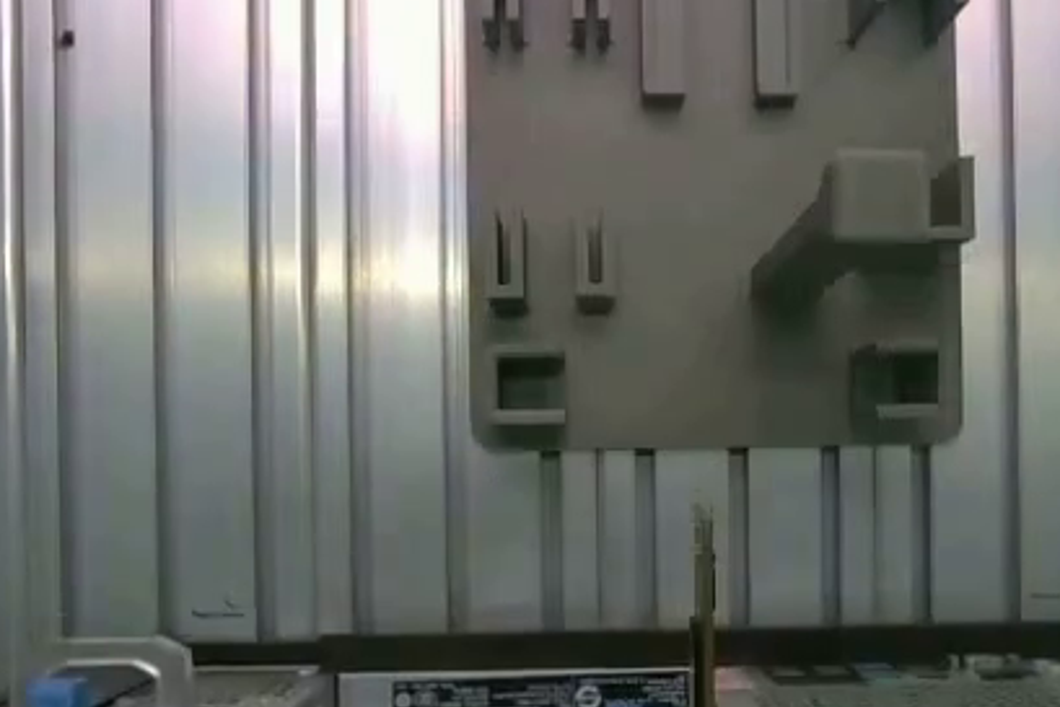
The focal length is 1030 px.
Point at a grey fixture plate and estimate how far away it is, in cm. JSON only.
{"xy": [703, 102], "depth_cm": 42.9}
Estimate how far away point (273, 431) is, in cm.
42.6
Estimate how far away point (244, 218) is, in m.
0.425
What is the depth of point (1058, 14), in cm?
44.7
